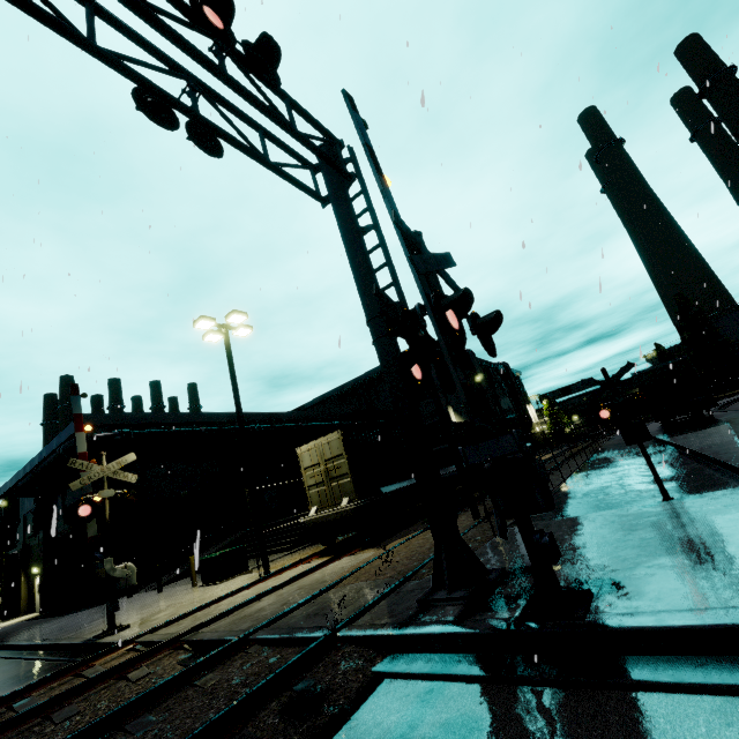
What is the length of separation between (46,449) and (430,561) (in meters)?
29.8

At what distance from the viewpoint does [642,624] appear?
10.8ft

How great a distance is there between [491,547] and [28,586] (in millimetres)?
38881

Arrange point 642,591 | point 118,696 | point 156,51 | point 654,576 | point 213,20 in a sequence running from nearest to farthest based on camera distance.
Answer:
point 642,591
point 654,576
point 213,20
point 156,51
point 118,696

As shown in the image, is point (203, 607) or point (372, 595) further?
point (203, 607)

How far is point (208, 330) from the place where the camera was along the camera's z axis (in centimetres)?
1580

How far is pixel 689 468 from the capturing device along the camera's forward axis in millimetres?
12258

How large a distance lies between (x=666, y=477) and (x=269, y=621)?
1229cm

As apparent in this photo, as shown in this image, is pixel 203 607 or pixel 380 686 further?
pixel 203 607

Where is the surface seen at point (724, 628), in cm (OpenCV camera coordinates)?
(285, 208, 297)

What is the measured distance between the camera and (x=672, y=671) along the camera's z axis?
2949 millimetres

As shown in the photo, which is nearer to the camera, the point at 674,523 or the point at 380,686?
the point at 380,686

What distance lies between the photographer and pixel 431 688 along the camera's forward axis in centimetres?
381

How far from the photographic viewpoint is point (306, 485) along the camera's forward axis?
14.8 m

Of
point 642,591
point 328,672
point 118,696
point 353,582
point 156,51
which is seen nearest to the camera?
point 642,591

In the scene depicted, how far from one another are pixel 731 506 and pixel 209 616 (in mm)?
10838

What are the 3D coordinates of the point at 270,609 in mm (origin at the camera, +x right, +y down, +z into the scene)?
(-2118, 5139, 7926)

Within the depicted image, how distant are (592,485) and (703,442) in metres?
5.09

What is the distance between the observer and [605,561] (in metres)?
5.08

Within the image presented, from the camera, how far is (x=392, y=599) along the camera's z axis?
614 centimetres

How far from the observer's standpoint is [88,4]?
16.0 ft

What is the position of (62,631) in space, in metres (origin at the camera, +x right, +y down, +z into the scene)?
(-11.53, 9.84, 13.90)

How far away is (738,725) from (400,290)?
6.48 m
